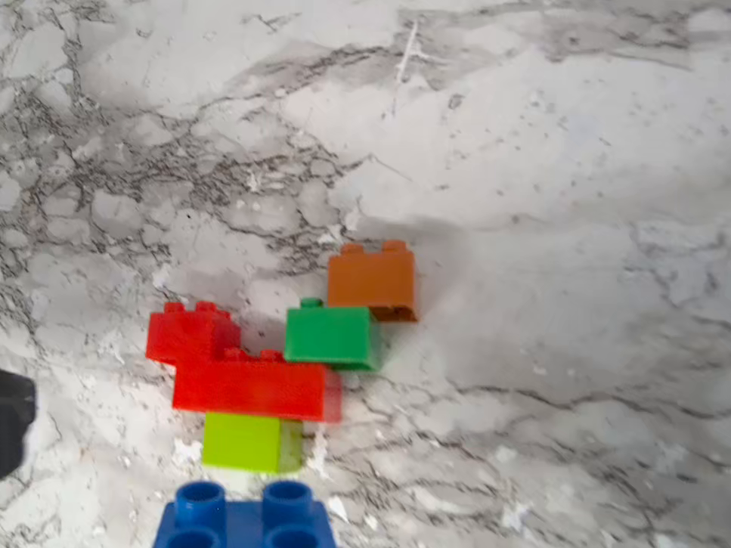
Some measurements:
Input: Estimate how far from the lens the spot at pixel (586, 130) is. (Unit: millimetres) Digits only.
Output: 232
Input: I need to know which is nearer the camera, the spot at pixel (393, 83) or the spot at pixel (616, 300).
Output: spot at pixel (616, 300)
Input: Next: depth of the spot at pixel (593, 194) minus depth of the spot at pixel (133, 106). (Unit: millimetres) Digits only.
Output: -55
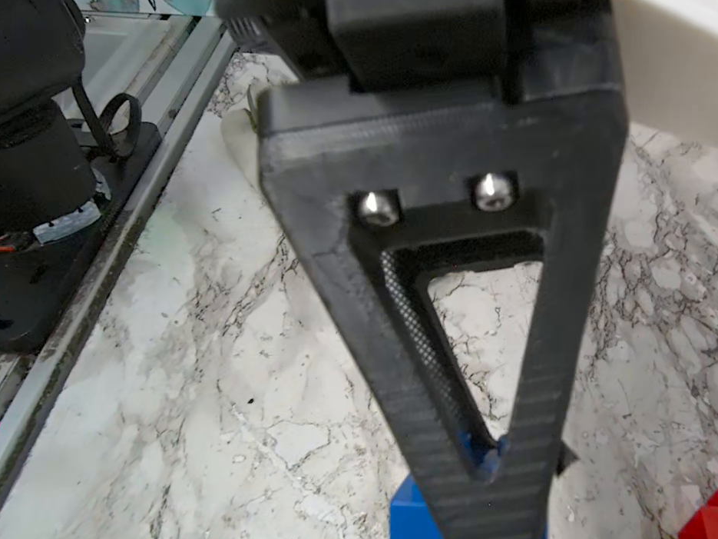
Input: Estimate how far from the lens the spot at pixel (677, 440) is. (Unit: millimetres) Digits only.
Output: 247
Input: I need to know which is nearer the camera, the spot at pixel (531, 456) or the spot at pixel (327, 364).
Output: spot at pixel (531, 456)
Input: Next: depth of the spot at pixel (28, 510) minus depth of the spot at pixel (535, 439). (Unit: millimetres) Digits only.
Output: 189
